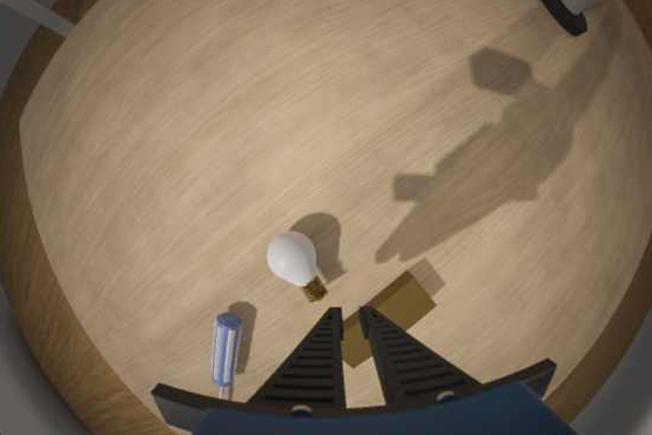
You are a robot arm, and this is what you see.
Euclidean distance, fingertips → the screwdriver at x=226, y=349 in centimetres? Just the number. 9.6
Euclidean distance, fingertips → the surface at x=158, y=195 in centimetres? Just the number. 15.7
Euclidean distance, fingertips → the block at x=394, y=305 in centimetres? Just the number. 3.8
